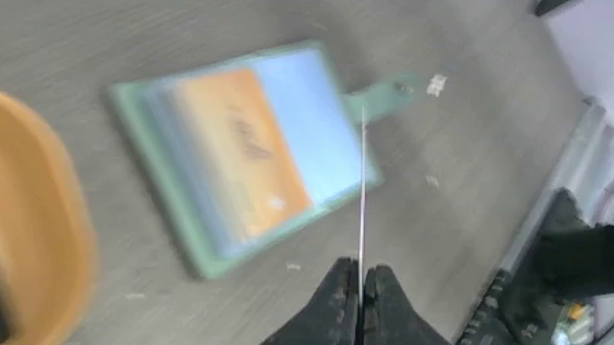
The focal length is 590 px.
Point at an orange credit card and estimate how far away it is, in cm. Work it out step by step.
Position in the image: (222, 104)
Edge pixels: (209, 74), (277, 226)
Apparent size = sqrt((277 - 209)^2 + (226 - 74)^2) = 167 px
Physical size: about 8.7 cm
Depth = focal length * physical size / apparent size = 590 * 8.7 / 167 = 30.7 cm
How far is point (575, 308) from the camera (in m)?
0.560
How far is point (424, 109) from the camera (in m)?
0.477
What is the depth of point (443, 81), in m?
0.507
